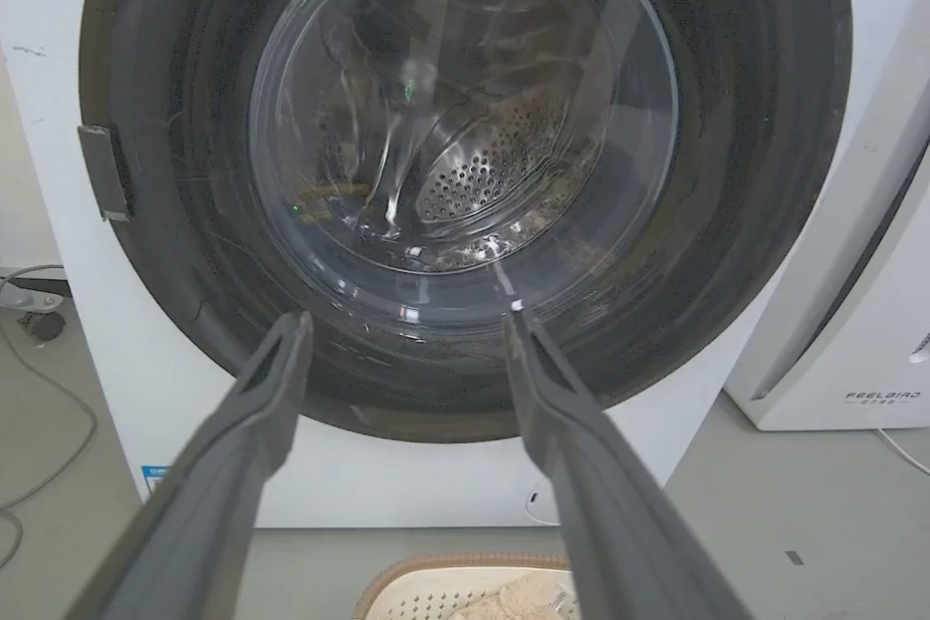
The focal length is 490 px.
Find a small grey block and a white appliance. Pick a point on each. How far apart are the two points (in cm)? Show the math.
Small grey block: at (105, 170), depth ~ 30.8 cm
White appliance: at (929, 251), depth ~ 60.4 cm
Gap across the image ~ 87.6 cm
Depth gap = 60.4 - 30.8 = 29.6 cm
Straight-line distance = sqrt(gap across the image**2 + depth gap**2) = sqrt(87.6**2 + 29.6**2) = 92.5 cm
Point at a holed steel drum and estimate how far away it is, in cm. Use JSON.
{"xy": [481, 164], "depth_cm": 41.4}
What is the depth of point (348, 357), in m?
0.413
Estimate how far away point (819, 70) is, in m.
0.285
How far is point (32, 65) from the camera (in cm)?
30.7
